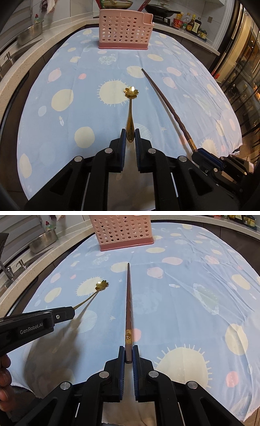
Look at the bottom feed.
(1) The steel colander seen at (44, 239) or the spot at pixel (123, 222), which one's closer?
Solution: spot at pixel (123, 222)
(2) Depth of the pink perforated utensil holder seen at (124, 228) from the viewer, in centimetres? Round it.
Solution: 31
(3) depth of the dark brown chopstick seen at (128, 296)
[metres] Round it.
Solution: 0.19
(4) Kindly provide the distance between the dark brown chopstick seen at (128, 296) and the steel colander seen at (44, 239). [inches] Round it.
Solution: 36
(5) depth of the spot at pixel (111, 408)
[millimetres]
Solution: 109
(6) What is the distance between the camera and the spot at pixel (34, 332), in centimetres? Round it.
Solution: 9
